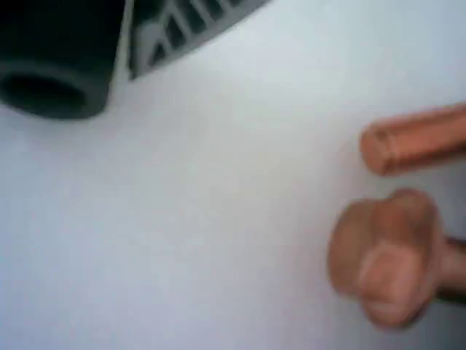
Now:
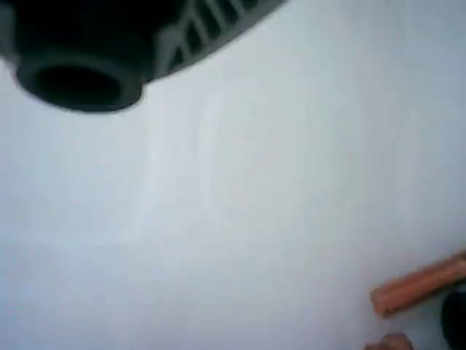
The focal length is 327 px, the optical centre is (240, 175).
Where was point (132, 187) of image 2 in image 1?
[157, 250]
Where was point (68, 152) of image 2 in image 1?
[58, 185]
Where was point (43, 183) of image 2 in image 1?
[15, 229]
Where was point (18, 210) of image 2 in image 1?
out of view
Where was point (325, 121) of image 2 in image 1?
out of view
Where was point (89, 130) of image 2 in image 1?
[97, 155]
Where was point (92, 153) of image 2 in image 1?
[98, 192]
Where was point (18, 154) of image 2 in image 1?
out of view
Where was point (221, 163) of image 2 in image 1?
[306, 229]
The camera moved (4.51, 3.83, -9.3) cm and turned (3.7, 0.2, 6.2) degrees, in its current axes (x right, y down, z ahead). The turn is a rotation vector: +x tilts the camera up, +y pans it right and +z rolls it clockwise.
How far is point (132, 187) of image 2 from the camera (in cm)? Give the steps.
In image 1: (157, 250)
Lens distortion: small
Corrected for the turn = (157, 250) rotated by (-3.7, -0.2, -6.2) degrees = (164, 281)
Disparity in y = 281 - 187 = 94 px
Pixels from centre = 281 - 175 = 106 px
Depth = (focal length × move down - pixels from centre × move ahead) / disparity = (327 × 3.83 - 106 × (-9.3)) / 94 = (1252.41 - (-985.8)) / 94 = 2238.21 / 94 = 23.8 cm
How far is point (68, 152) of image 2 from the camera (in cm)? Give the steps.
In image 1: (58, 185)
Lens distortion: small
Corrected for the turn = (58, 185) rotated by (-3.7, -0.2, -6.2) degrees = (59, 226)
Disparity in y = 226 - 152 = 74 px
Pixels from centre = 226 - 175 = 51 px
Depth = (focal length × move down - pixels from centre × move ahead) / disparity = (327 × 3.83 - 51 × (-9.3)) / 74 = (1252.41 - (-474.3)) / 74 = 1726.71 / 74 = 23.3 cm
